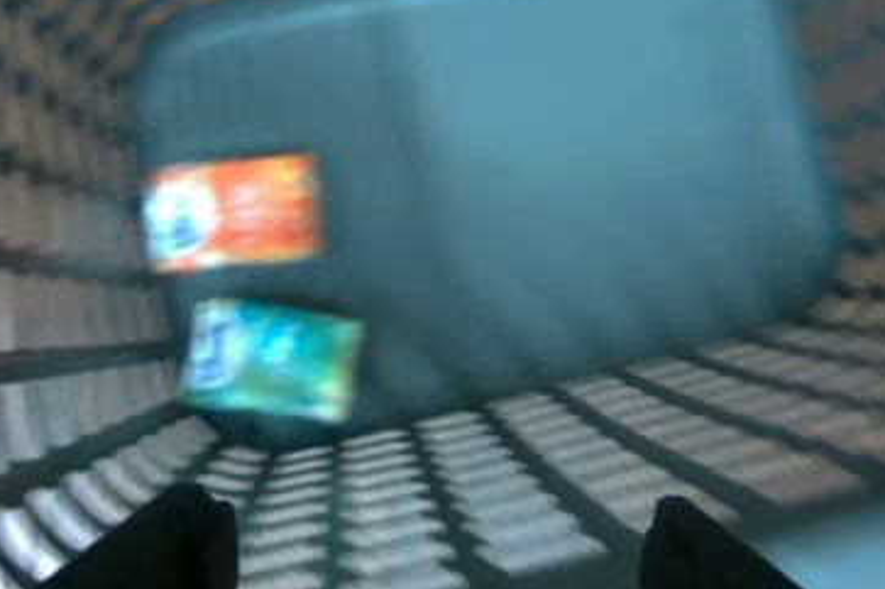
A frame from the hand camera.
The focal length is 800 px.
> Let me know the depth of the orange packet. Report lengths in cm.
38.1 centimetres
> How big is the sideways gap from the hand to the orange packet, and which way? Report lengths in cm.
9.9 centimetres to the left
